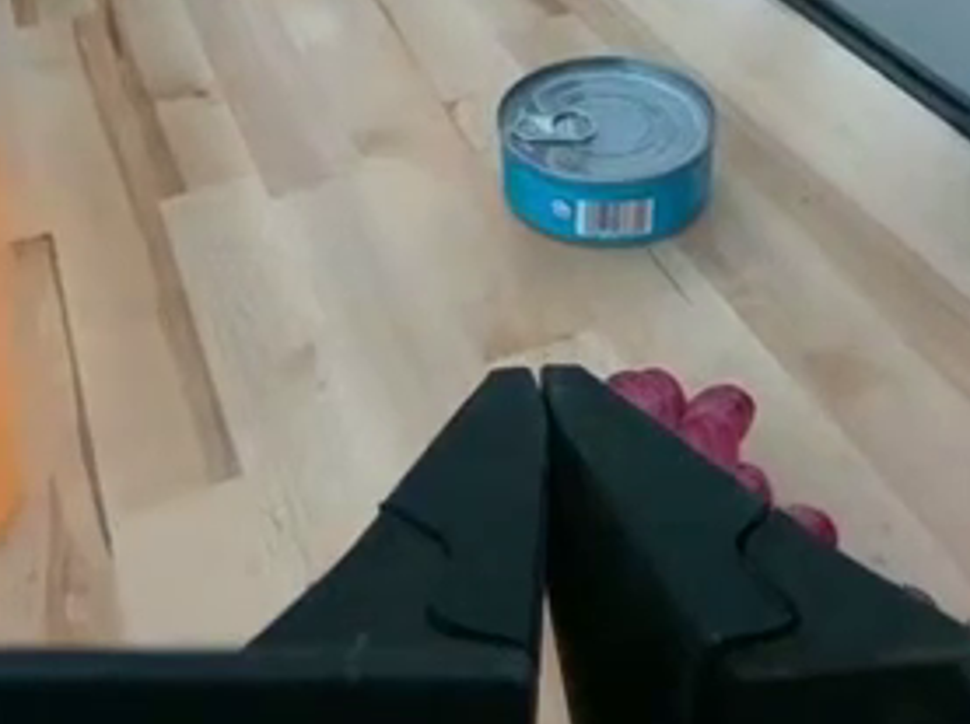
Operator: Would the can at (604, 117) go between two walls 180 mm apart?
Robot: Yes.
Operator: What's the depth to the can at (604, 117)?
Robot: Approximately 445 mm.
